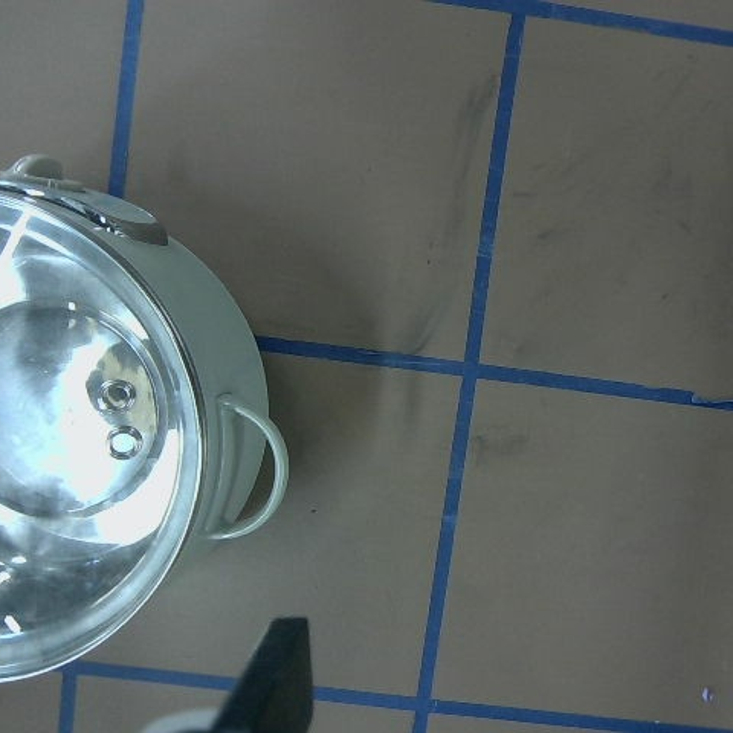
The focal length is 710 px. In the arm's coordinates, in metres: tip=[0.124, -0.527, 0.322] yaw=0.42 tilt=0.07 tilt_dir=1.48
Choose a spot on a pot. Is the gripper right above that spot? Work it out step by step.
Pot: at (220, 384)
Going straight down, the gripper lands at: (472, 436)
Gap right in the picture ~ -0.132 m
Gap up in the picture ~ 0.045 m
Picture right, in the arm's axes = (cos(yaw), sin(yaw)) = (cos(0.42), sin(0.42)) = (0.913, 0.408)
Picture up, in the arm's axes = (-sin(yaw), cos(yaw)) = (-0.408, 0.913)
Move = gap right * picture right + gap up * picture up = -0.132 * (0.913, 0.408) + 0.045 * (-0.408, 0.913) = (-0.139, -0.013) m
Goal = tip + move = (0.124, -0.527) + (-0.139, -0.013) = (-0.015, -0.540) m
Length of the move = sqrt((-0.139)**2 + (-0.013)**2) = 0.140 m
Lined up (within 0.02 m)? 0.140 >= 0.02, so no
